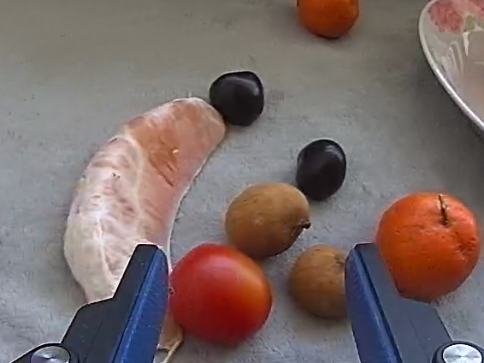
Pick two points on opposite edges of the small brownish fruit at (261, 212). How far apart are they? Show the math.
Real span ≈ 2.5 cm
Endpoints: (240, 193), (292, 242)
Span in the image = √((292 - 240)² + (242 - 193)²) = 71 px
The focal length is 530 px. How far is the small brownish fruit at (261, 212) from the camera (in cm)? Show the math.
Distance = focal length × real span / span in the image = 530 × 2.5 / 71 = 18.7 cm
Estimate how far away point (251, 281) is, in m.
0.157
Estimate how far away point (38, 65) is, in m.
0.234
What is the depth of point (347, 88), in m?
0.275
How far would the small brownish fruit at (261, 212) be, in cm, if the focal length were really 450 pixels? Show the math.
Distance = focal length × real span / span in the image = 450 × 2.5 / 71 = 15.8 cm
